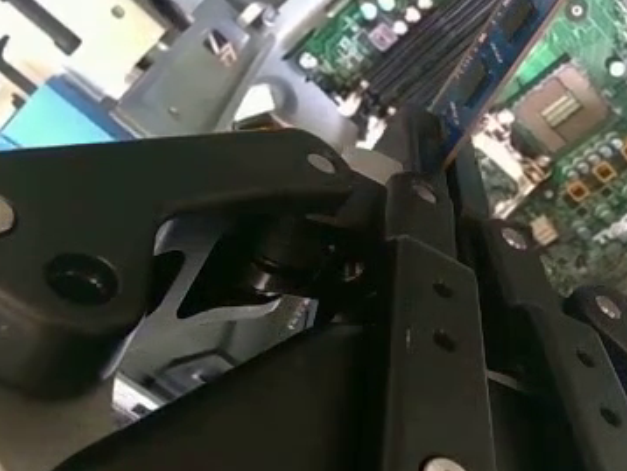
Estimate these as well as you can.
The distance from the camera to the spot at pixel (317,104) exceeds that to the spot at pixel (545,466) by 30.2 centimeters.
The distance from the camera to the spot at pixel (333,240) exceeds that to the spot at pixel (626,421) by 2.9 centimeters.
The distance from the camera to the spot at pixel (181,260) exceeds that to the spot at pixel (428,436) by 2.7 centimeters.
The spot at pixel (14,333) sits 6.8 centimeters from the camera.
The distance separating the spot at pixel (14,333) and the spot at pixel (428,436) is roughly 4.0 centimeters.
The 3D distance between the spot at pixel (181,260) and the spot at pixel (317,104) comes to 29.5 centimeters.
